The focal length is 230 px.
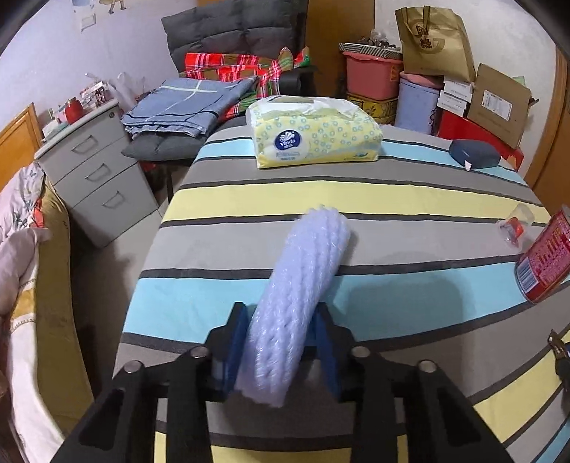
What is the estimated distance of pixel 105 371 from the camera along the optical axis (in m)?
0.471

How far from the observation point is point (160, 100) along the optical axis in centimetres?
51.3

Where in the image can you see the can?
[548,260]

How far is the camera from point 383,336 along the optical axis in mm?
110

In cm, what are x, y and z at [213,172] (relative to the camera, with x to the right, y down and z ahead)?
(-7.4, -6.3, 22.6)

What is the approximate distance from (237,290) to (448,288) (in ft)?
0.472

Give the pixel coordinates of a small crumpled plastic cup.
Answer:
[514,226]

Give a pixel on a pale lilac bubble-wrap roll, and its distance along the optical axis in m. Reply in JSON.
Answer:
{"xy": [306, 278], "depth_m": 0.109}

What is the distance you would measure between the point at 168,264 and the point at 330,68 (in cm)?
98.7

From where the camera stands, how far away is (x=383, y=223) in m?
0.170

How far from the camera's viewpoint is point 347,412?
83mm

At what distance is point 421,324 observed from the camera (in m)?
0.112

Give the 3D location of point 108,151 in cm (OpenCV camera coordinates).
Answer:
(-67.2, -32.6, 64.6)

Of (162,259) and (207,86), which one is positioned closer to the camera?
(162,259)

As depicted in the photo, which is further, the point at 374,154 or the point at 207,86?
the point at 207,86

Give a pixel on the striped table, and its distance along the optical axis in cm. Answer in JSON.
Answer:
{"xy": [395, 197], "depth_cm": 19.3}

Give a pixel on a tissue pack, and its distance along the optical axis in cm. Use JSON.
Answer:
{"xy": [314, 137], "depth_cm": 20.3}

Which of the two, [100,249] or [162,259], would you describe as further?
[100,249]

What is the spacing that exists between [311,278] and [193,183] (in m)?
0.167

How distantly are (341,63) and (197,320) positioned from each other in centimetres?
107.5

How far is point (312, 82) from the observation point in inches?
24.93

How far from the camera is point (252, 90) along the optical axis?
0.487 metres

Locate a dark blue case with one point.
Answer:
(473, 154)
